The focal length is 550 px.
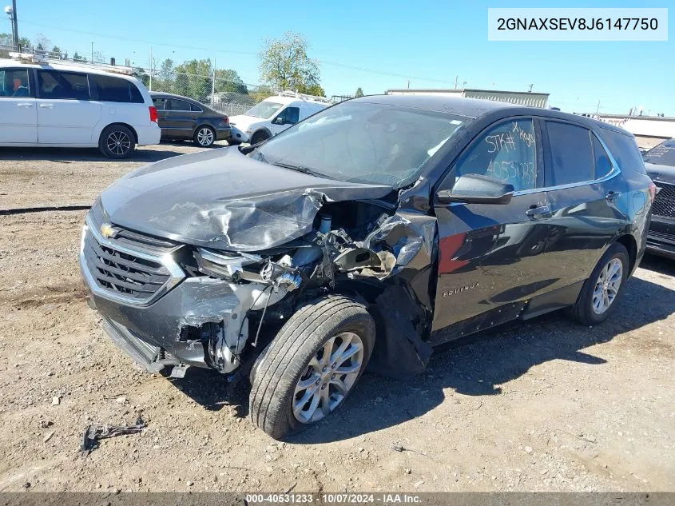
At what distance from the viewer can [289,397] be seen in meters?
2.87

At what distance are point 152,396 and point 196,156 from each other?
1.91 m

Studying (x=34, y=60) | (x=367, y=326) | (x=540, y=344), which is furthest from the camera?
(x=34, y=60)

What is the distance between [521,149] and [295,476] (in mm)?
2785

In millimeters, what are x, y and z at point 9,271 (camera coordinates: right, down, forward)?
(-2795, 157, 4684)

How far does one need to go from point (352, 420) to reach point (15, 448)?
70.3 inches

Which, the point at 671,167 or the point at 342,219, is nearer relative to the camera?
the point at 342,219

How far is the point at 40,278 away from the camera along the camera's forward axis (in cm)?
463

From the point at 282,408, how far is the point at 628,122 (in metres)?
29.4

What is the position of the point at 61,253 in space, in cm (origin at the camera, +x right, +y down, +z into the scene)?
(-264, 1, 525)

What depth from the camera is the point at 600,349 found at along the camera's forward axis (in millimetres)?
4832

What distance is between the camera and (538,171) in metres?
4.15

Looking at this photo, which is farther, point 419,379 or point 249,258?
point 419,379

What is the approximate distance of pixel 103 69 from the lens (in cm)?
1323

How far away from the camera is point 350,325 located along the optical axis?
9.95 feet

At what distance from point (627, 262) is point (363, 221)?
3.37m

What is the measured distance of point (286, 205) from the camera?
302 centimetres

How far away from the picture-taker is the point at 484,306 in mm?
3865

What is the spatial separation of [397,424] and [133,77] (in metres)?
11.2

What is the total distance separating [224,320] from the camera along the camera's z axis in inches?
107

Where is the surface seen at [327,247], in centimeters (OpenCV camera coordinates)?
(-6, -3, 297)

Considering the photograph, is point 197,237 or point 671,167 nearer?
point 197,237

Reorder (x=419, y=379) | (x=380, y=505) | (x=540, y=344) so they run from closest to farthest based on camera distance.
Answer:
1. (x=380, y=505)
2. (x=419, y=379)
3. (x=540, y=344)
